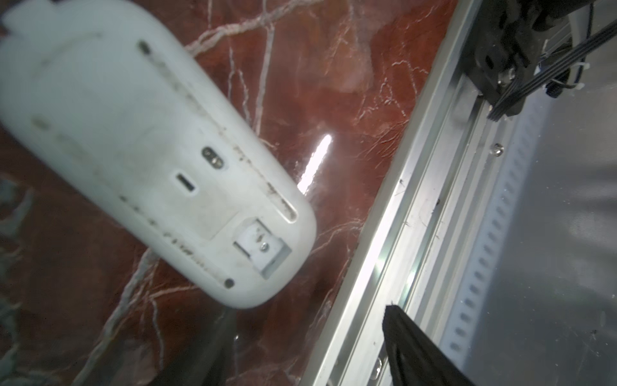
Which horizontal and vertical shift centers the end effector on the white mouse? Answer in a sentence.

To face the white mouse head-on, the hand should translate 4.9 centimetres left and 6.8 centimetres up.

